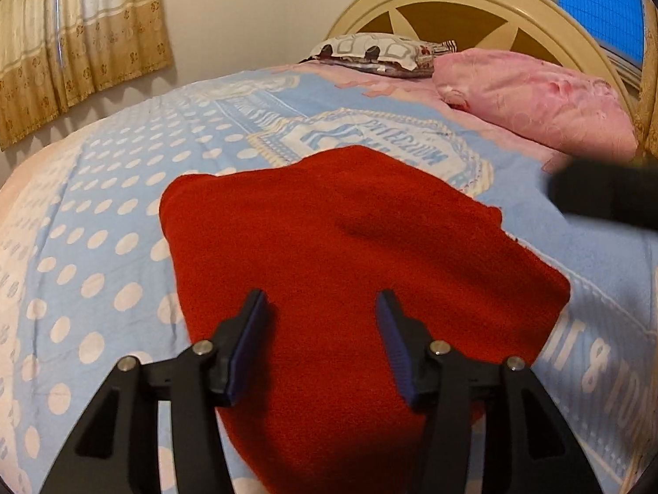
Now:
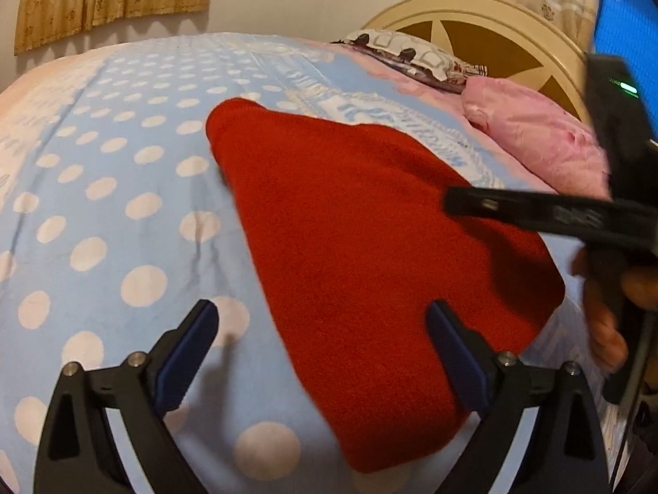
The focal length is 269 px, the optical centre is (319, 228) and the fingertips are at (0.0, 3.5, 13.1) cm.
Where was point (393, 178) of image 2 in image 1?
[340, 218]
